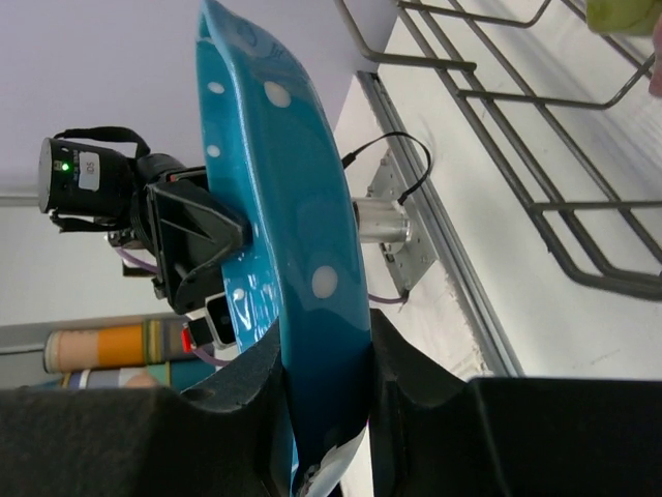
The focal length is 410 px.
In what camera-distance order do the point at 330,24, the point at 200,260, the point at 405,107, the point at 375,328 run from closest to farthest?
the point at 375,328
the point at 200,260
the point at 405,107
the point at 330,24

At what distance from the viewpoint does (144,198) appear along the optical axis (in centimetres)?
30.6

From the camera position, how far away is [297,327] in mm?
95

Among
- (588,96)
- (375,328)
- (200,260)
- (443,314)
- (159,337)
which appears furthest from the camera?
(159,337)

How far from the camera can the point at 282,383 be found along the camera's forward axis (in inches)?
3.72

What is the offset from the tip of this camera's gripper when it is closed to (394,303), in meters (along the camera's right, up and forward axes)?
(0.092, -0.057, 0.477)

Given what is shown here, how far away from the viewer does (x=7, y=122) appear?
0.642 metres

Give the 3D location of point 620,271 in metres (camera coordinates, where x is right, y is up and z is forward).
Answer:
(0.114, -0.008, 0.162)

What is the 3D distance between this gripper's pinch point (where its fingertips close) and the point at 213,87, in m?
0.136

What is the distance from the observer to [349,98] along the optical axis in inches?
29.48

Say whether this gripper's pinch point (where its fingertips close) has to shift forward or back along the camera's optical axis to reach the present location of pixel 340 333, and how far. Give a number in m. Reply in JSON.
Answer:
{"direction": "back", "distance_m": 0.049}

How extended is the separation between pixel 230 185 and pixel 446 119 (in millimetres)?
346

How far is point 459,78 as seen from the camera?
0.466 m

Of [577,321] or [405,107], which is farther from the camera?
[405,107]

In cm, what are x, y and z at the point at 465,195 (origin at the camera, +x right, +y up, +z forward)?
(14.9, 6.4, 46.5)

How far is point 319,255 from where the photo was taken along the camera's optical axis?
0.096 meters

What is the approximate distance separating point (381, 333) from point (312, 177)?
4.6 centimetres

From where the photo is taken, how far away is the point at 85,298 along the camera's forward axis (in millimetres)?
1680

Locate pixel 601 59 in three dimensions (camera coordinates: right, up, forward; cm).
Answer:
(20.3, 14.7, 30.8)

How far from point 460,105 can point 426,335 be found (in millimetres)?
376

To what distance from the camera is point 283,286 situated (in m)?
0.093

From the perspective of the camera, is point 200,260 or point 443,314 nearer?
point 200,260

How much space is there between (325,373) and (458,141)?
432mm

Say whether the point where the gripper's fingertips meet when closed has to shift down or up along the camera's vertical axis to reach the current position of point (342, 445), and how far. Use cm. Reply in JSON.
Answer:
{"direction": "down", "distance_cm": 2.7}

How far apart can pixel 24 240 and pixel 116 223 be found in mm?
1763

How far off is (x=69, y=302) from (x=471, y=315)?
1.743 meters

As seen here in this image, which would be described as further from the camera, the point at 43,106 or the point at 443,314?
the point at 43,106
